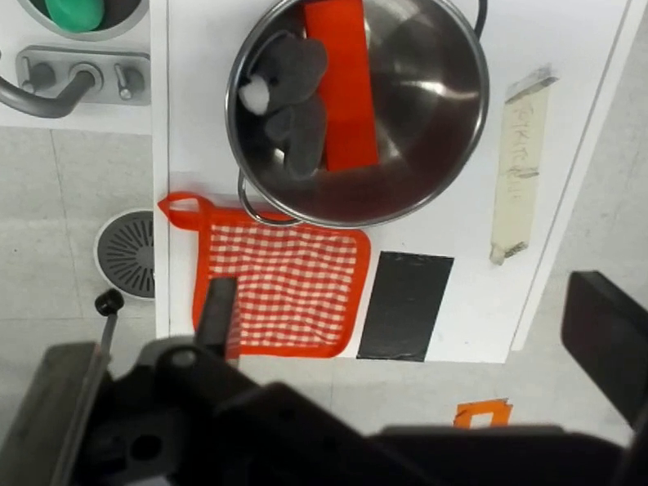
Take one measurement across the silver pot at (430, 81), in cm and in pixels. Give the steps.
Physical span: about 12.0 cm
Edge pixels: (226, 118), (488, 80)
Span in pixels = sqrt((488 - 226)^2 + (118 - 80)^2) = 265 px
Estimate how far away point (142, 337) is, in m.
1.415
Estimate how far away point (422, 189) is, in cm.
30.1
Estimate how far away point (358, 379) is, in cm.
151.3
